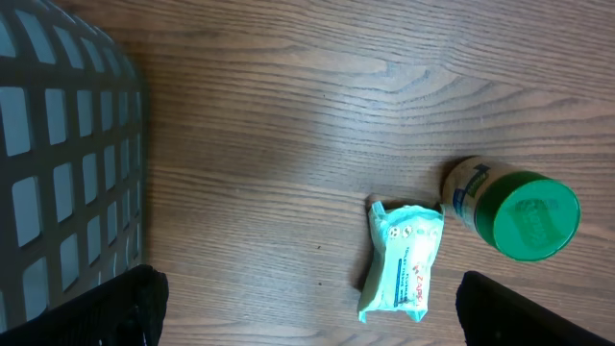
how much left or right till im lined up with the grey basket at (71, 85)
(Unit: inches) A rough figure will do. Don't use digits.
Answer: Left: four inches.
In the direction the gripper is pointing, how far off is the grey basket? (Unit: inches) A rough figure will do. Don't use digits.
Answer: Three inches.
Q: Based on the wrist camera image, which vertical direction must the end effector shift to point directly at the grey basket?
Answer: Up.
